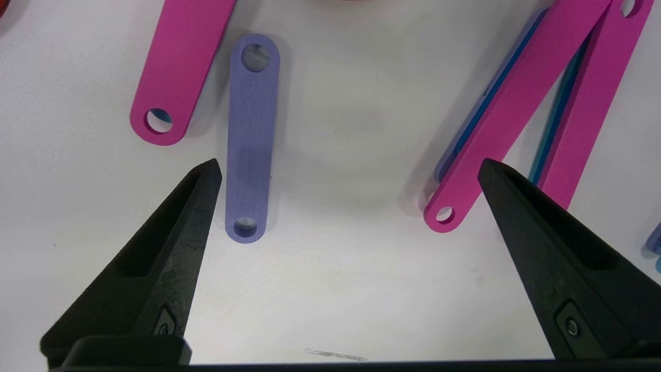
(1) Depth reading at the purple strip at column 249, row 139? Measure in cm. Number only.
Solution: 13.4
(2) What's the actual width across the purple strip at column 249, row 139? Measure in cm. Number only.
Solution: 1.8
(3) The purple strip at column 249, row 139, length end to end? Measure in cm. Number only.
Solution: 8.7
